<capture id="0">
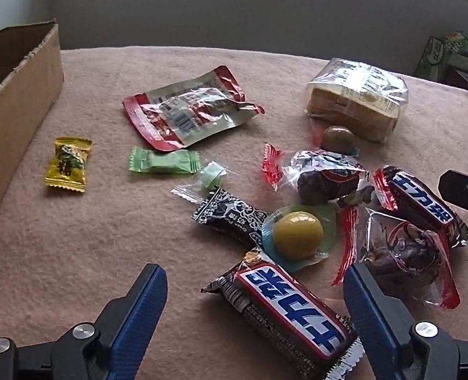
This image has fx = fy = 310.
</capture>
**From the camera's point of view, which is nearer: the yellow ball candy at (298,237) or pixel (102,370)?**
pixel (102,370)

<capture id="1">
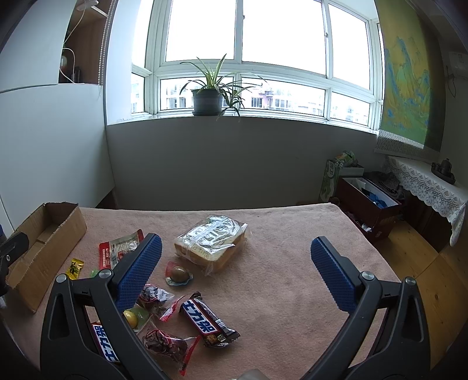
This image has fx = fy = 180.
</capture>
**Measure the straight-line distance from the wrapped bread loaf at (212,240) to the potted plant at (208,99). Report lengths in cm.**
62.3

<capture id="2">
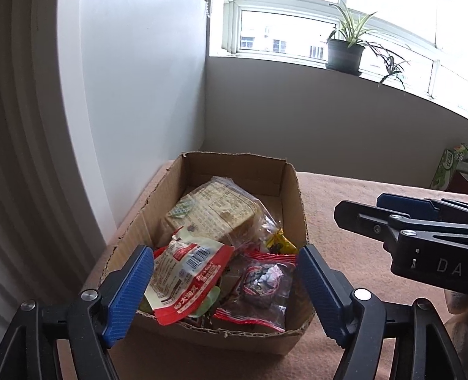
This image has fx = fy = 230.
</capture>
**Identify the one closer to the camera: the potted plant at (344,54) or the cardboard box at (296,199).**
cardboard box

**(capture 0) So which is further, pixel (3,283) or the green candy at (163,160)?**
green candy at (163,160)

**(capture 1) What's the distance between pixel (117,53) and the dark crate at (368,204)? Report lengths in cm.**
136.1

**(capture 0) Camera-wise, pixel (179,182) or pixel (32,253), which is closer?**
pixel (32,253)

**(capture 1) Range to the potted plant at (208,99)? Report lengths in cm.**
69.6

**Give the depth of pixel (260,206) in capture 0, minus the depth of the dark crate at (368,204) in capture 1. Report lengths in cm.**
-37.8

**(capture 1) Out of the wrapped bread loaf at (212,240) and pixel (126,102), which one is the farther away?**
pixel (126,102)

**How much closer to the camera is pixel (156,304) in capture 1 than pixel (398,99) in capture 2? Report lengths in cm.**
52.4

